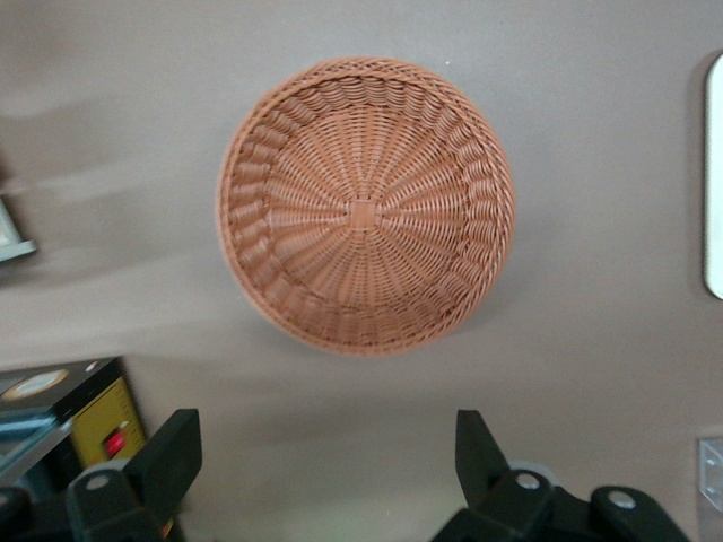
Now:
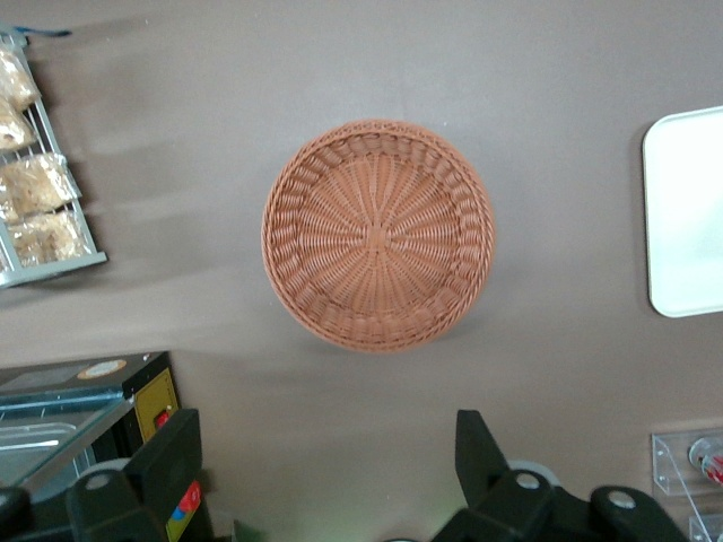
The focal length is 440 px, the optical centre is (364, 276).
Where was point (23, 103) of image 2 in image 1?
out of view
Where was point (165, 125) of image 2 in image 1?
[89, 77]
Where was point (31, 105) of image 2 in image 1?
out of view
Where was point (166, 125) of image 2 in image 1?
[91, 77]
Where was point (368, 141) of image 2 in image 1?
[348, 88]
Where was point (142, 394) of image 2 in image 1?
[84, 415]
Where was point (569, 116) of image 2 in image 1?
[610, 47]
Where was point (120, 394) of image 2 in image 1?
[50, 420]
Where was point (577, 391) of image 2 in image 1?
[611, 391]
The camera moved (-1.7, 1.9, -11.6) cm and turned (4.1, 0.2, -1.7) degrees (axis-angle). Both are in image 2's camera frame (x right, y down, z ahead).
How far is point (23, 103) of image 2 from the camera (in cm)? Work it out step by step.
Same point in image 1: out of view, so can't triangulate
Depth ≈ 55.7 cm
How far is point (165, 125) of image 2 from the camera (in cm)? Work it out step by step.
Same point in image 1: (89, 77)
Lens distortion: small
With the camera's turn undone = (89, 77) rotated by (-4.1, -0.2, 1.7) degrees = (100, 106)
Disparity in x = 100 - 165 = -65 px
Pixels from centre = 100 - 364 = -264 px
Depth = (focal length × move right - pixels from centre × move ahead) / disparity = (440 × (-1.7) - (-264) × (-11.6)) / (-65) = (-748 - 3062.4) / (-65) = -3810.4 / (-65) = 58.6 cm
